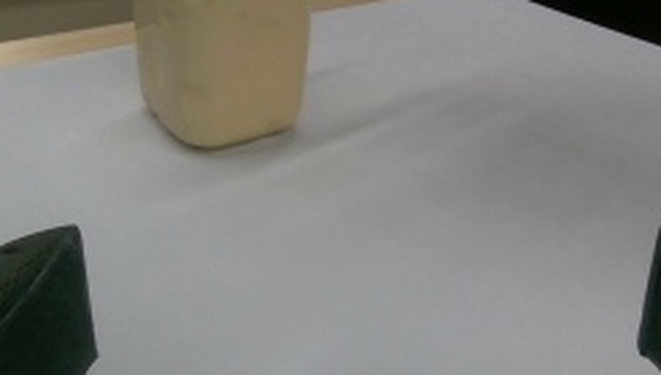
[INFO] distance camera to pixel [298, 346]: 22.6 centimetres
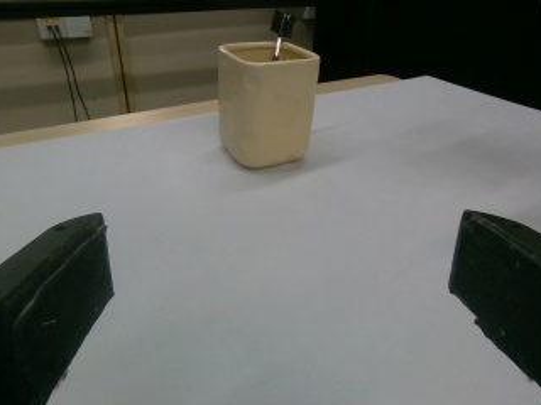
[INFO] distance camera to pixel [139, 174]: 36.0 centimetres
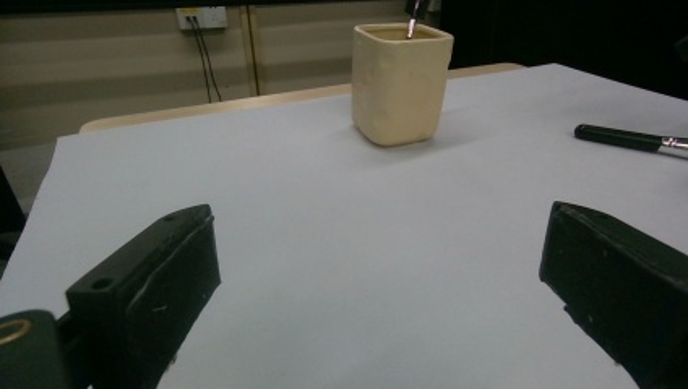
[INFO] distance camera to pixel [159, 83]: 135.1 centimetres
